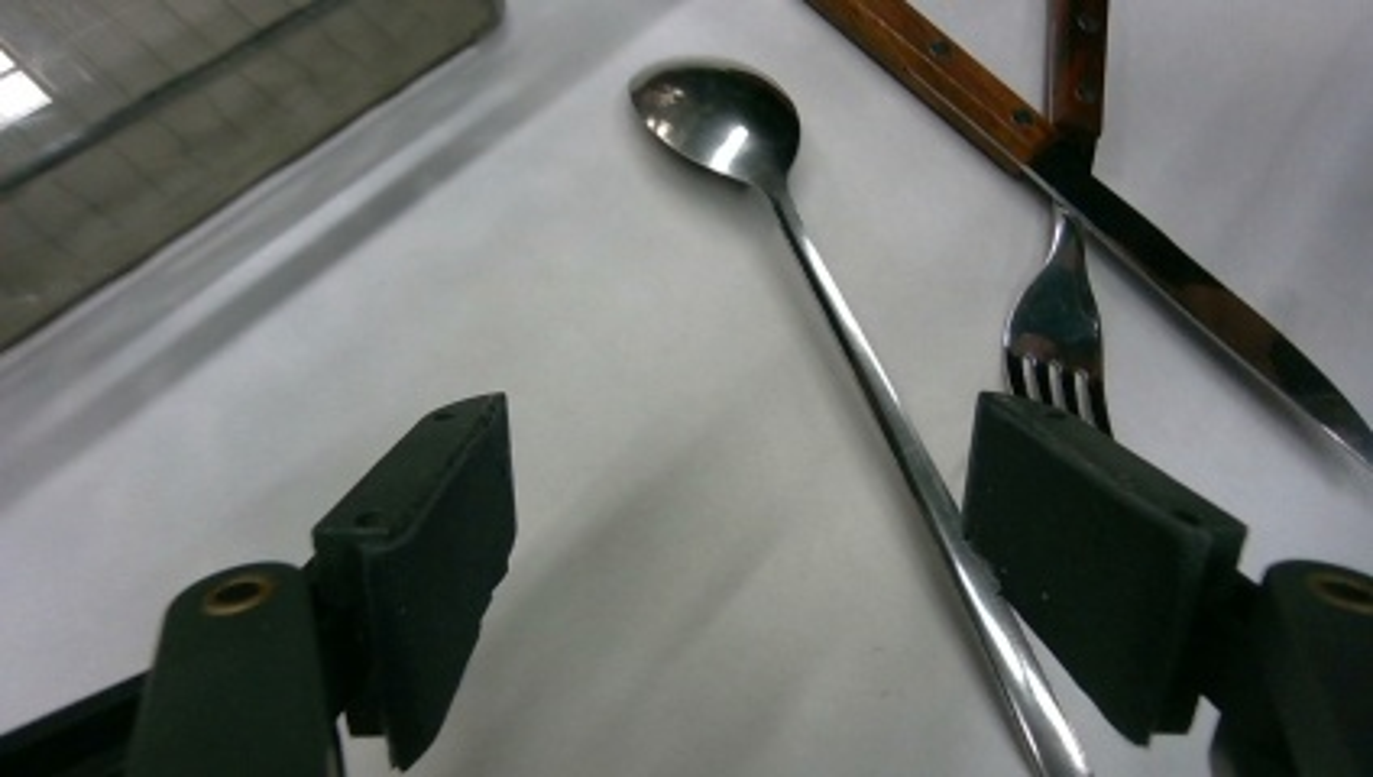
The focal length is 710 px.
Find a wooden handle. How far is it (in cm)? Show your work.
Position in the image: (956, 72)
Edges: (915, 90), (954, 43)
Apparent size = √((954 − 915)² + (90 − 43)²) = 61 px
True size ≈ 1.5 cm
Depth = focal length × true size ÷ apparent size = 710 × 1.5 ÷ 61 = 17.5 cm
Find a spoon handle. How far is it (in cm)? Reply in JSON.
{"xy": [1050, 746], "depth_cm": 13.1}
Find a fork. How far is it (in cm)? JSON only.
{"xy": [1050, 335], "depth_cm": 16.3}
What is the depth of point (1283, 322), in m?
0.176
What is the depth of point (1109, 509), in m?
0.073
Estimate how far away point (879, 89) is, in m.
0.186
